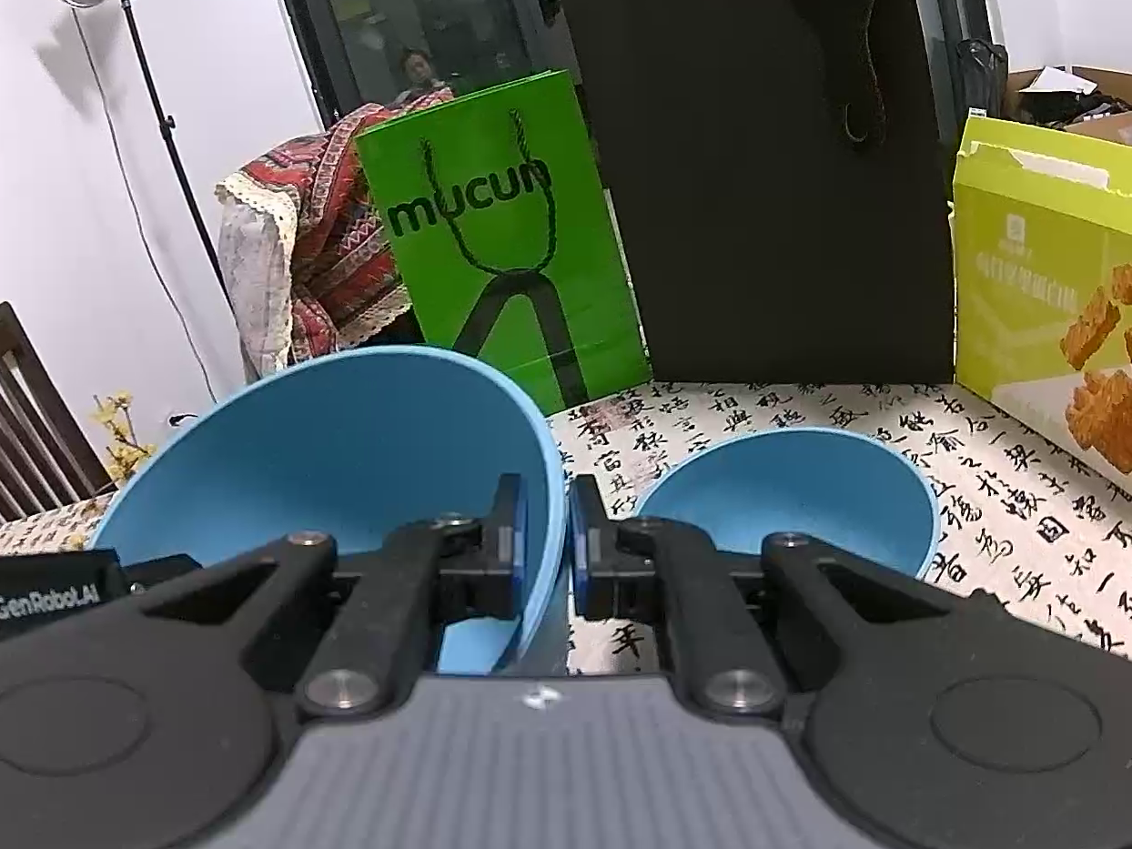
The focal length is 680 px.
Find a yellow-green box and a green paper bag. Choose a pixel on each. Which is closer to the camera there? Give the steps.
Yellow-green box: at (1100, 258), depth: about 27.8 cm
Green paper bag: at (484, 184), depth: about 51.2 cm
Comparison: 27.8 < 51.2
Closer: yellow-green box
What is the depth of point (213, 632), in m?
0.060
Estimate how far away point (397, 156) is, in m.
0.497
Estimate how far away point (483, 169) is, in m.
0.509
